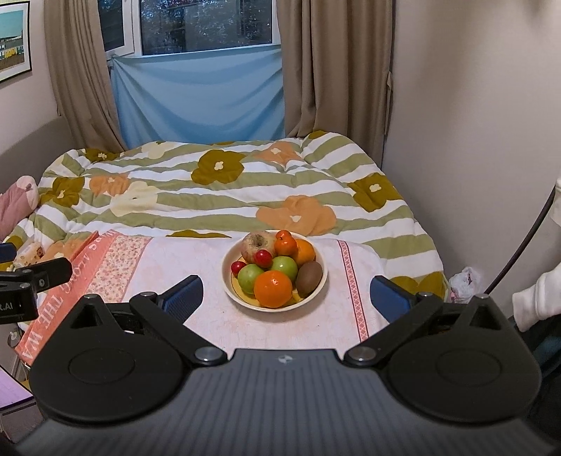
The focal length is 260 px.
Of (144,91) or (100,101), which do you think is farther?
(144,91)

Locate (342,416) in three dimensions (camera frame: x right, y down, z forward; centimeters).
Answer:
(1.1, 3.8, 3.7)

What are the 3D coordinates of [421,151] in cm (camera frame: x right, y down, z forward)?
(67.2, -31.2, 112.9)

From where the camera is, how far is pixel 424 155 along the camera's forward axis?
1.102m

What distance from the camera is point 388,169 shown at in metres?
1.519

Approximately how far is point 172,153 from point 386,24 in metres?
1.386

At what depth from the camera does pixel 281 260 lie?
45.6cm

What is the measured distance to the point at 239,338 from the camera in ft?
1.280

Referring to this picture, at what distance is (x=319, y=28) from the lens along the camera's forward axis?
1.060 metres

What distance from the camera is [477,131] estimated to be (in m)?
0.714

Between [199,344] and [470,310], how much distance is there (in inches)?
3.38

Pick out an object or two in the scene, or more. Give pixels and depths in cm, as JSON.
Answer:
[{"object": "big apple", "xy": [257, 241], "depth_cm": 48.4}, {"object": "cloth", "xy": [196, 255], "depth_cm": 53.9}, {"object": "bed", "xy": [217, 182], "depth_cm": 107.9}, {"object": "orange", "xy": [272, 288], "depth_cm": 39.4}, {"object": "kiwi", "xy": [309, 276], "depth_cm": 44.3}, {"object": "bowl", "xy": [231, 291], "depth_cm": 44.1}]

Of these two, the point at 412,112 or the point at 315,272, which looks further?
the point at 412,112

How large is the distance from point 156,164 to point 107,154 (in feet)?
1.748

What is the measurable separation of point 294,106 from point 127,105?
44.50 inches

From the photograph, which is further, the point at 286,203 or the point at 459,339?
the point at 286,203

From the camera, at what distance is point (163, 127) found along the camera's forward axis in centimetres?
155.8

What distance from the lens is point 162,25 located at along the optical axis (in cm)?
118.5
